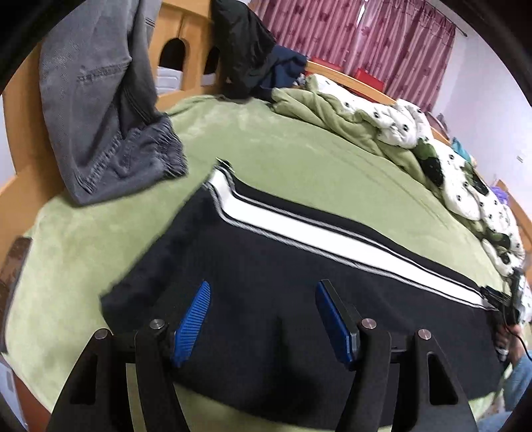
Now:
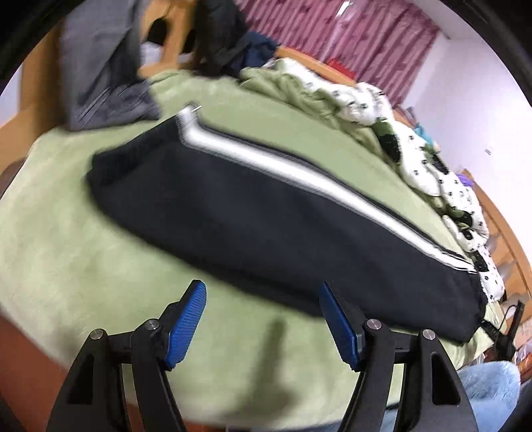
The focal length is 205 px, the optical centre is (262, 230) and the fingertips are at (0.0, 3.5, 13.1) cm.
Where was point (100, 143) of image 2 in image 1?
[113, 231]
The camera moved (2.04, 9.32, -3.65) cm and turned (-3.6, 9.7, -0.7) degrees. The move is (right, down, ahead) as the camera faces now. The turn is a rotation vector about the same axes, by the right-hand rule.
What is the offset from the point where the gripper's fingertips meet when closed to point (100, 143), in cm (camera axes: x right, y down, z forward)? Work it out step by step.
Match in image 1: (113, 231)
Lens distortion: too large to triangulate
Depth by eye ≈ 17.3 cm
Right of the camera ≈ -19.6 cm
Down from the camera ≈ -10.6 cm
From the fingertips = (right, down, depth) - fingertips = (-19.6, -10.6, 17.3) - (0.0, 3.5, 13.1) = (-19.6, -14.1, 4.2) cm
Between the fingers? no
